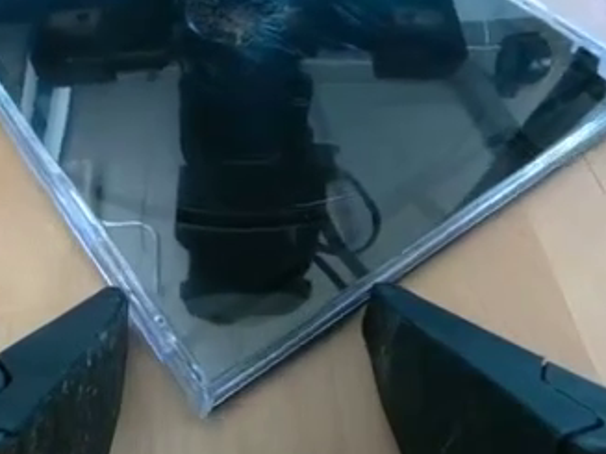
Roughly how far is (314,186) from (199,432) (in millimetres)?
53

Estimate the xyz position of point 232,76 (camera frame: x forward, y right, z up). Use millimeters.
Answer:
(138, -16, 35)

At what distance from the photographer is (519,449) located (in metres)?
0.07

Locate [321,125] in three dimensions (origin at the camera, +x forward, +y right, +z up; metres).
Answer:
(0.133, 0.004, 0.022)

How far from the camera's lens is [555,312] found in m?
0.12

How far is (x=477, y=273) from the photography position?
4.70 inches

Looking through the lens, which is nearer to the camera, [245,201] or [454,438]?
[454,438]

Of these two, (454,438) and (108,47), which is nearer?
(454,438)

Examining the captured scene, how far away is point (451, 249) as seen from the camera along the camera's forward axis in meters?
0.12

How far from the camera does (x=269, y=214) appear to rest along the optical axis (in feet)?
0.39

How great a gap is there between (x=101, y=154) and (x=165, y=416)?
0.06 metres

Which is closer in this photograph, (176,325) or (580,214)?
(176,325)

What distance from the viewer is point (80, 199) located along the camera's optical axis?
11.7cm

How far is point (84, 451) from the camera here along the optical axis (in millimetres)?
58

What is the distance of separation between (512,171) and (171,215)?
0.07 meters

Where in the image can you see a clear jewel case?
(278, 130)

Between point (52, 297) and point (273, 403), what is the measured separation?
45 mm

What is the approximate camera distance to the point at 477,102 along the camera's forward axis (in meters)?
0.14
